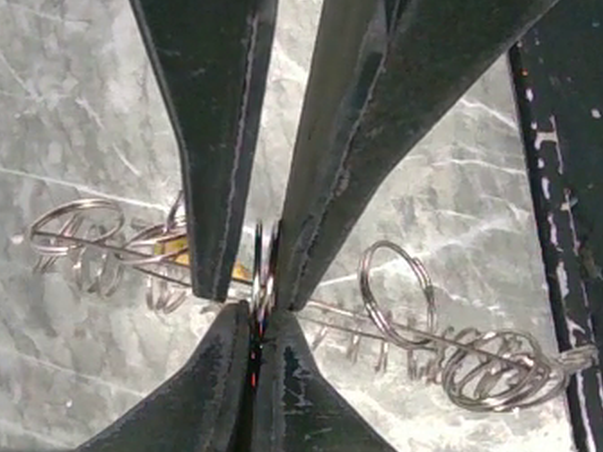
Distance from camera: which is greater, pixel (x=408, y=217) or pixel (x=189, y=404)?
pixel (x=408, y=217)
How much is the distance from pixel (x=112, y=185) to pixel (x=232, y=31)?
26.5 cm
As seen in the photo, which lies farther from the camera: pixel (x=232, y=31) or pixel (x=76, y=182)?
pixel (x=76, y=182)
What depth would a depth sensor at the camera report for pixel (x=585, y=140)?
33.9 cm
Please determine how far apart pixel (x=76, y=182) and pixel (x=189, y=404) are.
26.5 cm
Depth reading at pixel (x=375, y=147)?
10.1 cm
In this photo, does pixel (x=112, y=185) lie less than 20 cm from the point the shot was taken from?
no
